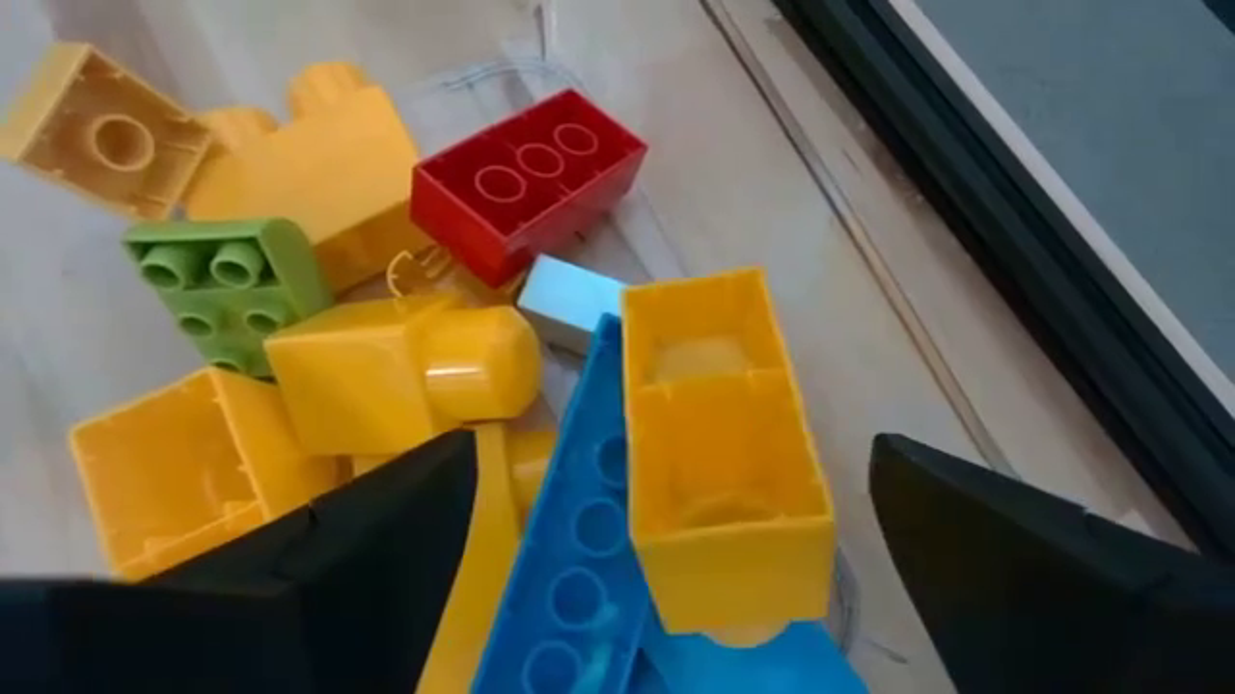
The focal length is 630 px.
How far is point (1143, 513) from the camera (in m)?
0.189
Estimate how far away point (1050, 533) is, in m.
0.069
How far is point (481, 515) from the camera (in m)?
0.149
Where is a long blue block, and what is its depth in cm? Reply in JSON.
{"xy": [589, 560], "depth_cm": 13.9}
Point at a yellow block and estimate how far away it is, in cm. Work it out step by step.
Position in the image: (713, 434)
Endpoints: (696, 278), (748, 627)
Apparent size = sqrt((748 - 696)^2 + (627 - 278)^2) = 353 px
True size ≈ 7.0 cm
Distance from the camera = focal length * true size / apparent size = 630 * 7.0 / 353 = 12.5 cm
